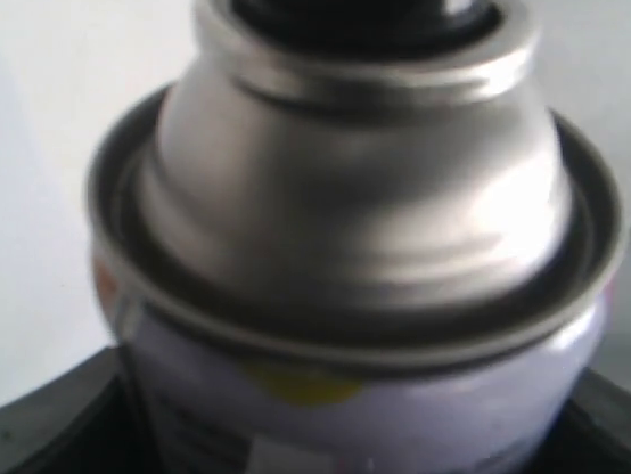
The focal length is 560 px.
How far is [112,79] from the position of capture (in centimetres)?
26.1

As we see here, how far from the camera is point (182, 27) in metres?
0.310

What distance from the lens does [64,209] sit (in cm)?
23.2

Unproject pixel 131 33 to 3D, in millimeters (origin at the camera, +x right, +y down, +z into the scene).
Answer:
(-90, -100, 275)

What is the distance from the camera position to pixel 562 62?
0.707 m

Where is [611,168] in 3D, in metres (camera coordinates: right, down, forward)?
(0.395, -0.092, 0.747)

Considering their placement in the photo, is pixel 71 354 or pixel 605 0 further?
pixel 605 0

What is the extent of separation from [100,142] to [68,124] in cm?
1.4

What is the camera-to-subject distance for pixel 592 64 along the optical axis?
0.696 metres

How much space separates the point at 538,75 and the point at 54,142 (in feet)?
2.154

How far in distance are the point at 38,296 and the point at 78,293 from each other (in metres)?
0.018

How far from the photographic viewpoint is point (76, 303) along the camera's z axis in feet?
0.764

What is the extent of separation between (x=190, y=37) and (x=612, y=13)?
0.565 m

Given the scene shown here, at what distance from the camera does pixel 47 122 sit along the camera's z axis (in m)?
0.229

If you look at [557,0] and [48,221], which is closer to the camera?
[48,221]

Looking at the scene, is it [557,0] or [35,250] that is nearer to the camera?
[35,250]

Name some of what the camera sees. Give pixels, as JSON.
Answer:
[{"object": "dome", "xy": [360, 184]}]

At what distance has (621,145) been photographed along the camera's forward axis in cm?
73.0
